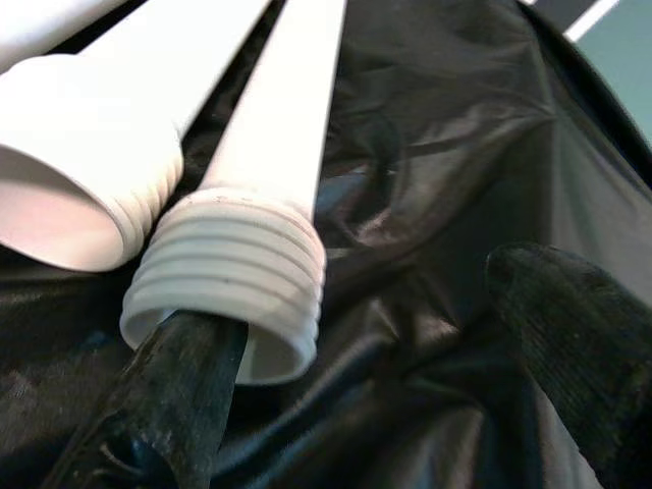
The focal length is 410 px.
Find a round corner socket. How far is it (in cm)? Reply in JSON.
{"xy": [96, 153], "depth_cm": 8.1}
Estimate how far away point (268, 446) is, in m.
0.097
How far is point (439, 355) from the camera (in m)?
0.120
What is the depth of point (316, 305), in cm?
8.9
